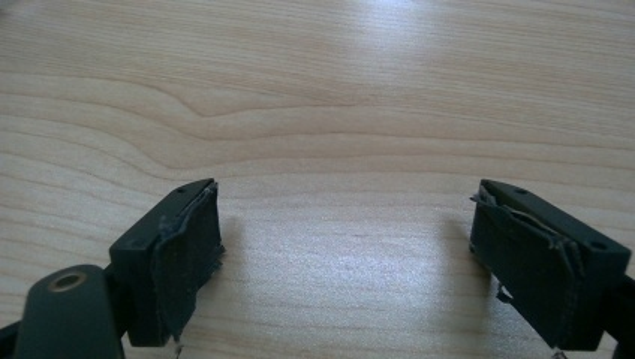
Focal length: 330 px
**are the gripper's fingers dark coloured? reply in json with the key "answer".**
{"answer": "yes"}

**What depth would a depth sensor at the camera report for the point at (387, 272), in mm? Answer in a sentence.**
Along the camera's viewing axis, the point at (387, 272) is 106 mm out.

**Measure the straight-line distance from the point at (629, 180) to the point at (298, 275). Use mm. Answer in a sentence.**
Going straight from the point at (629, 180) to the point at (298, 275) covers 128 mm.

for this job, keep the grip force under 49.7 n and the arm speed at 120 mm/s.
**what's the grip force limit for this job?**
the grip force has to stay under 49.7 n.

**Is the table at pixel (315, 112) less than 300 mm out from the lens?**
yes

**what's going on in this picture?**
two dark gripper fingers with worn, frayed pads are held open over a bare, light wood-grain surface.

